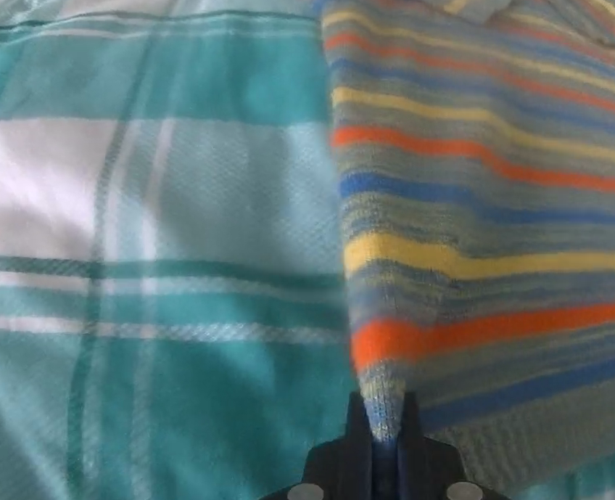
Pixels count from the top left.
Operator: ok so the spot at pixel (373, 391) and the striped sweater located at (529, 189), which one is further away from the camera in this shot
[A] the striped sweater located at (529, 189)
[B] the spot at pixel (373, 391)
Robot: [A] the striped sweater located at (529, 189)
Operator: Camera-to-bed located at (58, 138) range?
[A] 175 millimetres
[B] 339 millimetres
Robot: [A] 175 millimetres
Operator: Is the spot at pixel (333, 84) less than 150 millimetres from the camera?
[A] No
[B] Yes
Robot: [A] No
Operator: Give me the range from the camera to the spot at pixel (251, 127).
[A] 286 millimetres
[B] 127 millimetres
[C] 85 millimetres
[D] 190 millimetres
Robot: [D] 190 millimetres
Operator: What is the distance between the camera and the spot at pixel (584, 81)?
[A] 270 millimetres
[B] 535 millimetres
[C] 136 millimetres
Robot: [A] 270 millimetres
